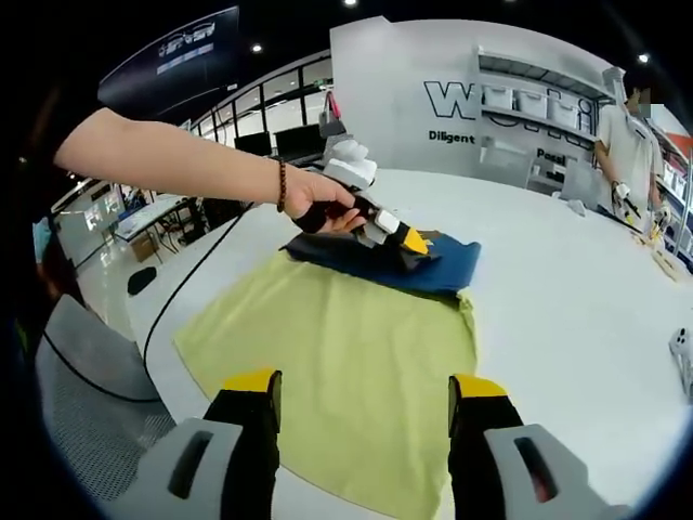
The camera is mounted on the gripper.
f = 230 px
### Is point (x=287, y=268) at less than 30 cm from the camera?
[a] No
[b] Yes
[a] No

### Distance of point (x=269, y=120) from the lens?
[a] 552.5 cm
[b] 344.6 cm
[b] 344.6 cm

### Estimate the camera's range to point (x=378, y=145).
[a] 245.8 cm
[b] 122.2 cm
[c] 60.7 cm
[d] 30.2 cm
[a] 245.8 cm

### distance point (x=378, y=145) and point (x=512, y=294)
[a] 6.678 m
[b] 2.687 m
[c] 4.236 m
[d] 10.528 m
[b] 2.687 m

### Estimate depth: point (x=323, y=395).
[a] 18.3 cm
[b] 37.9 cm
[a] 18.3 cm

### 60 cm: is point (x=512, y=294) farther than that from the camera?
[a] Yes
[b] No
[b] No

